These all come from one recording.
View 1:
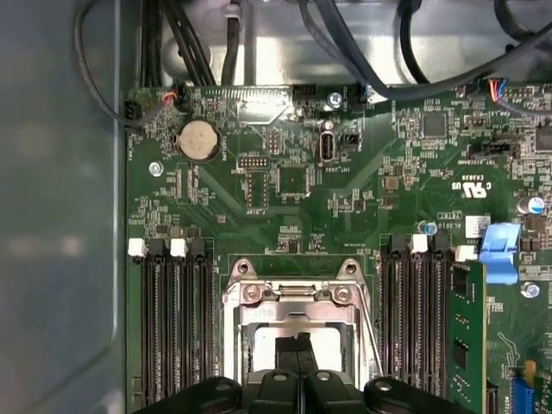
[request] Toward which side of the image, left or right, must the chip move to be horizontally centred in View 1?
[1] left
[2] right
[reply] [1] left
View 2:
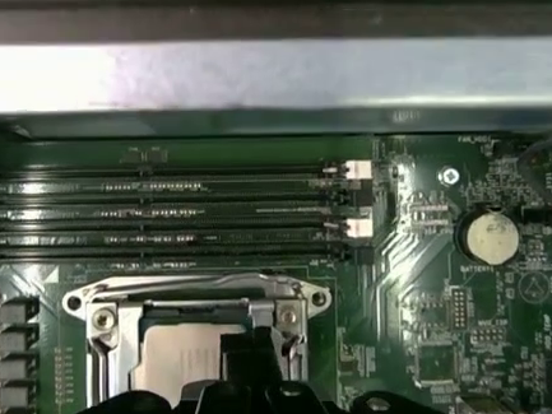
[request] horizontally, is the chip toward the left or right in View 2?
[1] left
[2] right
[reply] [1] left
